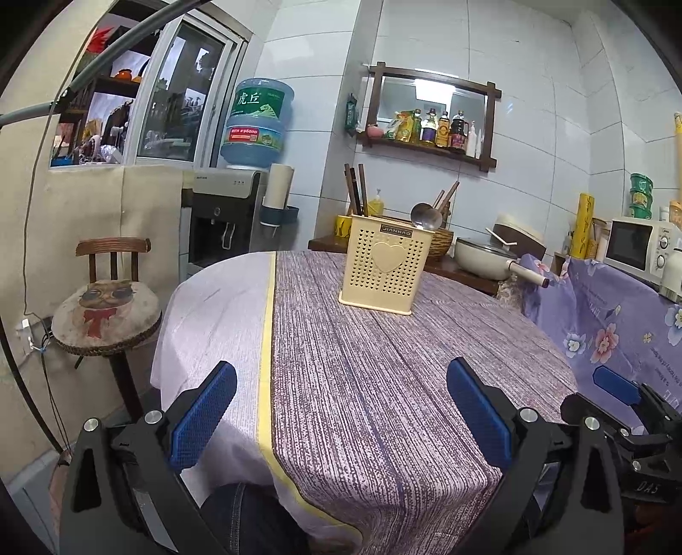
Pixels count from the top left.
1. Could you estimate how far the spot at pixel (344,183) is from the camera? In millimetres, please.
roughly 1307 millimetres
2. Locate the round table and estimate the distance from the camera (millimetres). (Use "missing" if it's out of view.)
(384,384), 260 millimetres
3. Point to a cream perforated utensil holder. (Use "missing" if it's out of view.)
(386,265)
